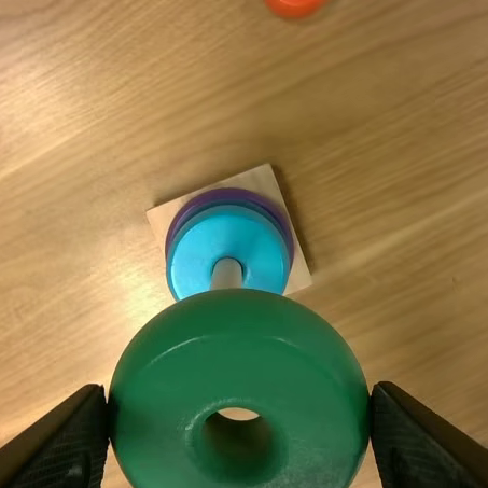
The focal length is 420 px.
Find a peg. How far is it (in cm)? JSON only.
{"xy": [225, 276], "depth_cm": 18.8}
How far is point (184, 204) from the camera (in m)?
0.262
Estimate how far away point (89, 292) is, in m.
0.298
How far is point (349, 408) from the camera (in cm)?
8.5
